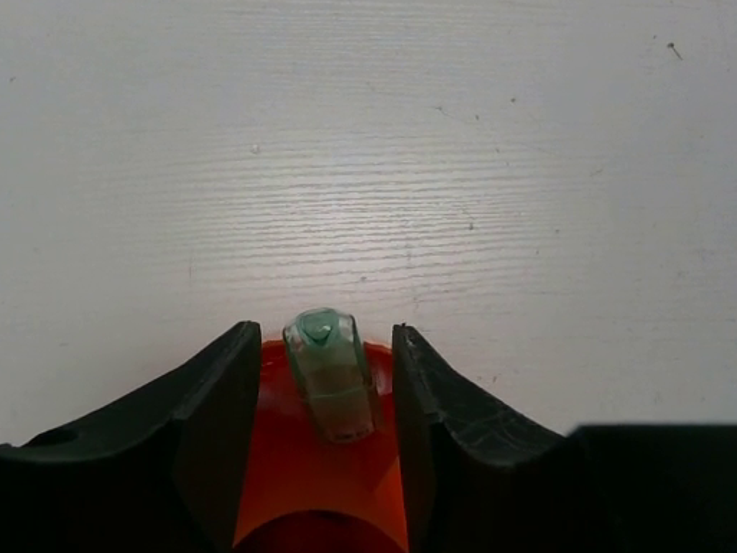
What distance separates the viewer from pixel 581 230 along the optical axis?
283 millimetres

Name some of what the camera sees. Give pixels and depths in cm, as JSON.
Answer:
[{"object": "pale green tube", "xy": [331, 377], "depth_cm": 14.5}]

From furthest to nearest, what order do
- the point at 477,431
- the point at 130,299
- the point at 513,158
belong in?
1. the point at 513,158
2. the point at 130,299
3. the point at 477,431

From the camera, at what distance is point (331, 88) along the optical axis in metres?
0.274

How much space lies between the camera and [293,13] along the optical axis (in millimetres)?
273

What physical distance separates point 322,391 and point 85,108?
0.203 m

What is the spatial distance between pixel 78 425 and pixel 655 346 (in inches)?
10.87

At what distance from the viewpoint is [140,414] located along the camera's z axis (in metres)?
0.084

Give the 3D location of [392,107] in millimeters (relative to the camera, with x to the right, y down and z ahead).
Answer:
(12, -83, 276)

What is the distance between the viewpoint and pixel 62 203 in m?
0.260

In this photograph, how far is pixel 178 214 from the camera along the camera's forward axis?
0.867 feet

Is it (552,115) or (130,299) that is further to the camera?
(552,115)

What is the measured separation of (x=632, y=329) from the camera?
0.284 metres

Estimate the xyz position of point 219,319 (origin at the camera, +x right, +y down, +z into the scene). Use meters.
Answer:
(-0.071, 0.020, 0.264)

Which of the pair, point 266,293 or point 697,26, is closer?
point 266,293

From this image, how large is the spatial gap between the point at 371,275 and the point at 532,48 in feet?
0.459

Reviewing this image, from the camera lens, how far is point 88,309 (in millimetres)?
259

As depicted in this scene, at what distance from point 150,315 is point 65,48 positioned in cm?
13.5
